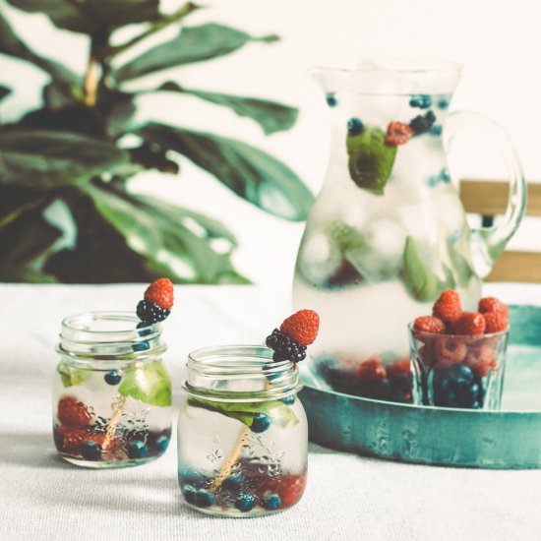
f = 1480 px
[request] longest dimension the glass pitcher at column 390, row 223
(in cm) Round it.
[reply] Roughly 22 cm.
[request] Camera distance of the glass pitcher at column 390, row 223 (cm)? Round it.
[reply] Roughly 99 cm.
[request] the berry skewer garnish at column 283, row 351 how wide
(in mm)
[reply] Roughly 21 mm.
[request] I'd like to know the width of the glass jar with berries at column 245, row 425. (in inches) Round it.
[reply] Roughly 3 in.
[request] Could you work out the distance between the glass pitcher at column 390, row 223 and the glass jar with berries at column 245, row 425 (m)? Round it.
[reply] Roughly 0.22 m.
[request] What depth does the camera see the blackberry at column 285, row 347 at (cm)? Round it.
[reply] Roughly 85 cm.
